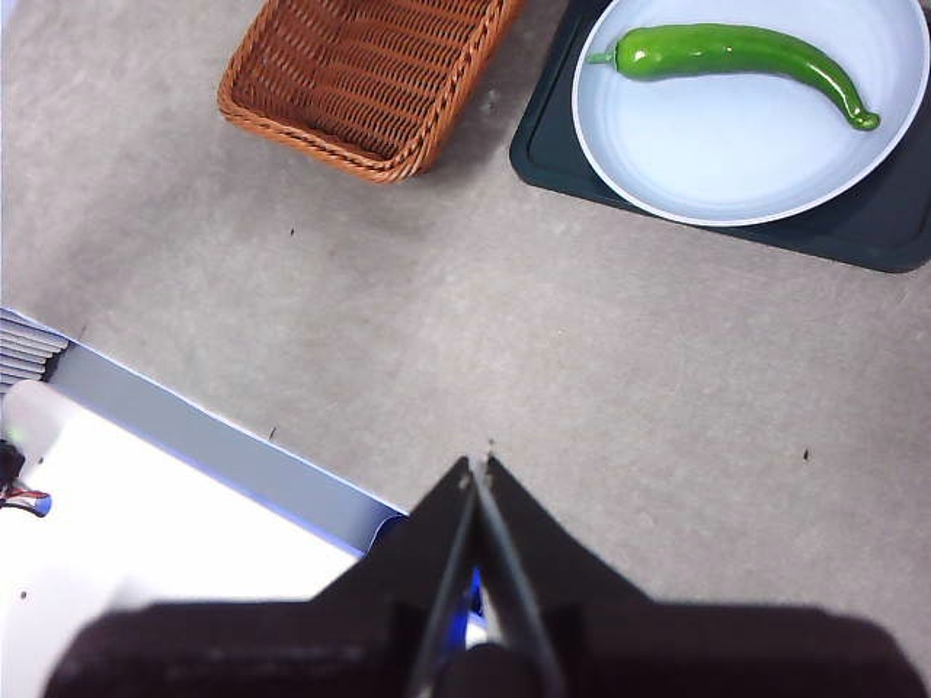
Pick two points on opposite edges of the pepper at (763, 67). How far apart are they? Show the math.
Physical span ≈ 13.9 cm
Edges: (622, 36), (854, 88)
Span in the image = √((854 − 622)² + (88 − 36)²) = 238 px
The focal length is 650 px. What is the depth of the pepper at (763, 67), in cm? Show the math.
Distance from the camera = focal length × physical span ÷ span in the image = 650 × 13.9 ÷ 238 = 38.0 cm
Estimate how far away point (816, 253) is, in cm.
38.0
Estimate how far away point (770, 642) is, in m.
0.05
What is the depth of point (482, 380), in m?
0.43
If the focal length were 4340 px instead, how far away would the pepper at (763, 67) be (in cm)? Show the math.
Distance from the camera = focal length × physical span ÷ span in the image = 4340 × 13.9 ÷ 238 = 253.5 cm
